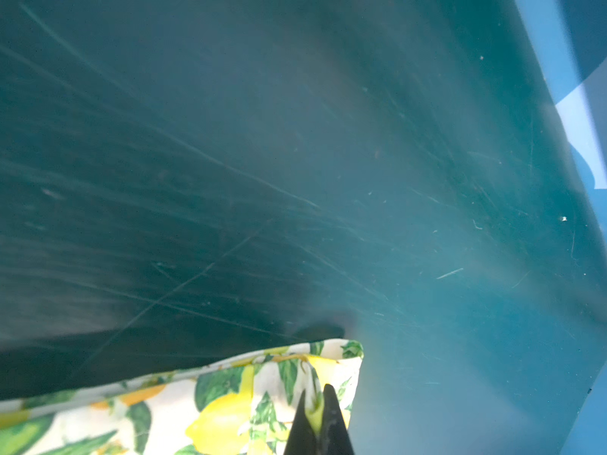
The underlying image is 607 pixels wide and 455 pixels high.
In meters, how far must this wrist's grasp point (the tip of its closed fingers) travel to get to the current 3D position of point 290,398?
0.02

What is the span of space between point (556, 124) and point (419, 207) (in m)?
0.13

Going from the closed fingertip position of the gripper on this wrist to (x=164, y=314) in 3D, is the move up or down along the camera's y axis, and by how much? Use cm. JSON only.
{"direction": "up", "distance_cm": 2.8}

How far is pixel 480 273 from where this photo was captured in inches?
6.51

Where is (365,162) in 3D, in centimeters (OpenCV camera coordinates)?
(2.7, -2.6, 10.9)

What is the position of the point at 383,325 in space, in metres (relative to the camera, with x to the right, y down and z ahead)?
(0.044, 0.051, 0.136)

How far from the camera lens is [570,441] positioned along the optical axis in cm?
40.1

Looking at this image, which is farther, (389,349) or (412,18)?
(389,349)

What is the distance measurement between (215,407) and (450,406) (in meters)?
0.19

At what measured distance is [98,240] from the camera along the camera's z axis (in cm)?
7.7

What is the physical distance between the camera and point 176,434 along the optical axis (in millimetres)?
86

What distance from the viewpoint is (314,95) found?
0.310 ft

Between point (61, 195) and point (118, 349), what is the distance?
0.05m

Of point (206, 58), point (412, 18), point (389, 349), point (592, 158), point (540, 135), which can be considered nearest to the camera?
point (206, 58)

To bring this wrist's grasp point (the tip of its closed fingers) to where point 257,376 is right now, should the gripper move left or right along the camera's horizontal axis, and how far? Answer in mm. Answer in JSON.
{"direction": "left", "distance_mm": 22}

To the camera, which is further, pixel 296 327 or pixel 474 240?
pixel 474 240

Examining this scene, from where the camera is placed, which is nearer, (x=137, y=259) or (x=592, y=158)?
(x=137, y=259)

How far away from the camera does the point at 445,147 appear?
128 mm

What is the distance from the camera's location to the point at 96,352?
3.21 inches

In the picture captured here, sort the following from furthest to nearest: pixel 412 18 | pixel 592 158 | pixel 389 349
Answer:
pixel 592 158 > pixel 389 349 > pixel 412 18

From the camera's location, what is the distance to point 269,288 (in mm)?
103

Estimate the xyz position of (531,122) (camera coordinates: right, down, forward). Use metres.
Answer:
(0.144, -0.062, 0.155)

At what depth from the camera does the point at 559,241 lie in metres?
0.21

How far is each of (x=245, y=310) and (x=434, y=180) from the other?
0.11m

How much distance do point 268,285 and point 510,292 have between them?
19.9cm

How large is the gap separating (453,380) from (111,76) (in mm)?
243

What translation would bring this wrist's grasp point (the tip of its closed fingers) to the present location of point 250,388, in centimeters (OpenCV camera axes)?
(-2.5, 0.3, 0.6)
